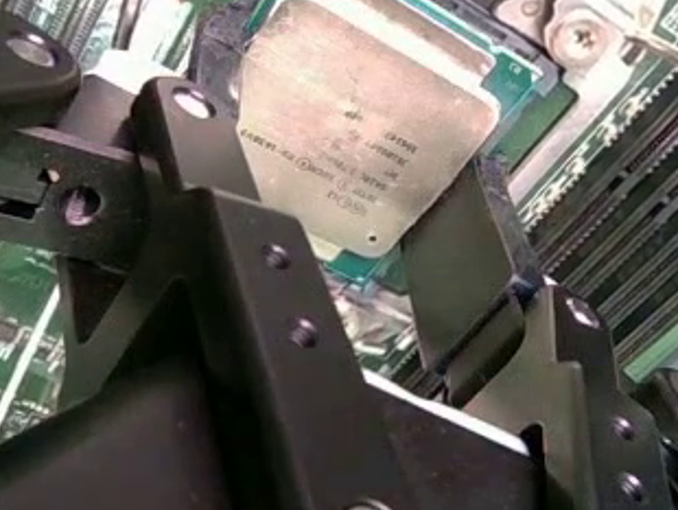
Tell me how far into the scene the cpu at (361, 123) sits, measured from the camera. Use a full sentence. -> In camera coordinates, the cpu at (361, 123) has a depth of 144 millimetres.
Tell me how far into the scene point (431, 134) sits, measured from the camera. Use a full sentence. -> In camera coordinates, point (431, 134) has a depth of 145 millimetres.
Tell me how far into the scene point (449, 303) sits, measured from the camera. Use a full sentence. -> In camera coordinates, point (449, 303) has a depth of 142 millimetres.
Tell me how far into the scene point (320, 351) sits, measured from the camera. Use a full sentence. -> In camera coordinates, point (320, 351) has a depth of 81 millimetres.
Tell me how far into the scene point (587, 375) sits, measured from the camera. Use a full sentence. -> In camera coordinates, point (587, 375) has a depth of 108 millimetres.
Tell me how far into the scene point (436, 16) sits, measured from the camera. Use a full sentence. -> In camera coordinates, point (436, 16) has a depth of 136 millimetres.
